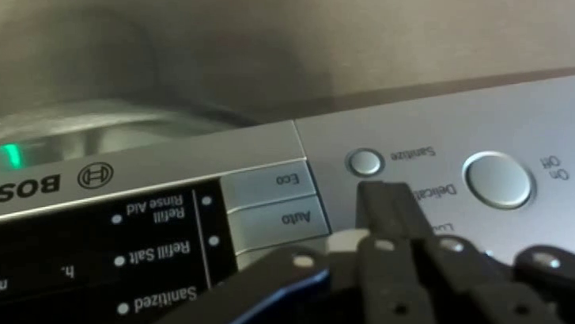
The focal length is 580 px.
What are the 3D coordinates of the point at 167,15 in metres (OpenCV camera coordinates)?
(-0.061, -0.075, 0.293)

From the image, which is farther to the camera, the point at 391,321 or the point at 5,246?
the point at 5,246

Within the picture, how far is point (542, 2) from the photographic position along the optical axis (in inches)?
11.04

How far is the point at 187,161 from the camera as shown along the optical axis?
0.642 feet

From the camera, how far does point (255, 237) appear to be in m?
0.177

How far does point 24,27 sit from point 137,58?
72 mm

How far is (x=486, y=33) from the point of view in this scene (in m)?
0.265

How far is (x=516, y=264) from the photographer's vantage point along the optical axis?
123mm

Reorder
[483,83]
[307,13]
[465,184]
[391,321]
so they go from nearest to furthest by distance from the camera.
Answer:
[391,321] < [465,184] < [483,83] < [307,13]

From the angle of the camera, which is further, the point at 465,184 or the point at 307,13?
the point at 307,13

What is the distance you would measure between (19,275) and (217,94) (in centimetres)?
10.9

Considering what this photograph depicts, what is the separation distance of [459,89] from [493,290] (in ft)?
0.483

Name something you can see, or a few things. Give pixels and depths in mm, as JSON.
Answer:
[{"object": "small Sanitize button", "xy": [365, 162], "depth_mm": 195}, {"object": "Eco key", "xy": [271, 183], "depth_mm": 190}]

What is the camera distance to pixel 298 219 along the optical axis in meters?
0.181

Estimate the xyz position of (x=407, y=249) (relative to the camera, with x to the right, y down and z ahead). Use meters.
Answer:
(0.026, 0.019, 0.128)

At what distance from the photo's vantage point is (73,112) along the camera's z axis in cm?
24.1

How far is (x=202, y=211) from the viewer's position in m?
0.183

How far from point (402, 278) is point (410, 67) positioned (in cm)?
15.5
